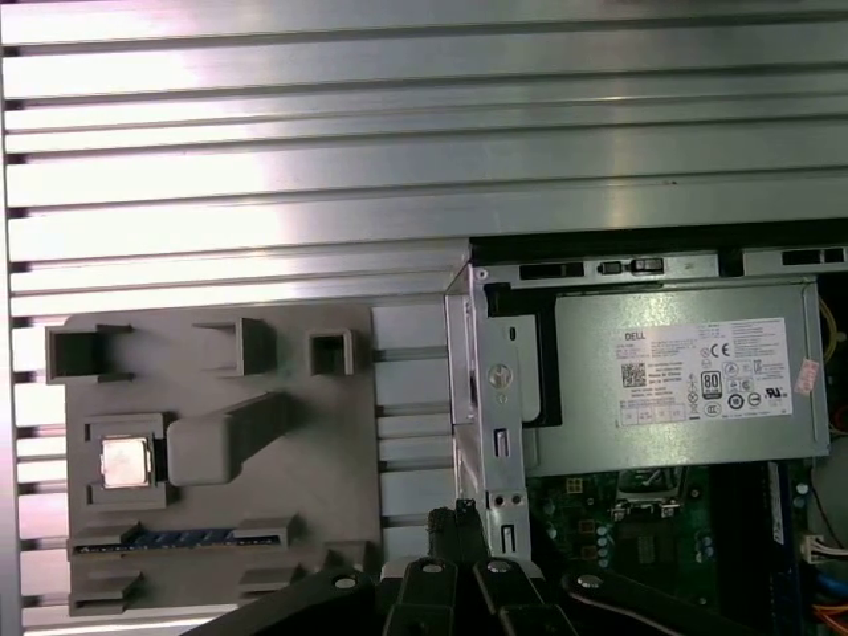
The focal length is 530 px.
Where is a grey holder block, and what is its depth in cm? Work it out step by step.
Pixel: (210, 444)
Edge pixels: (218, 410), (238, 474)
Size in the image = √((238 − 218)² + (474 − 410)²) = 67 px
True size ≈ 3.1 cm
Depth = focal length × true size ÷ size in the image = 530 × 3.1 ÷ 67 = 24.5 cm
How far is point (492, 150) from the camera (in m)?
0.389
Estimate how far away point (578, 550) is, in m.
0.359
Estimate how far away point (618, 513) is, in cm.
36.0
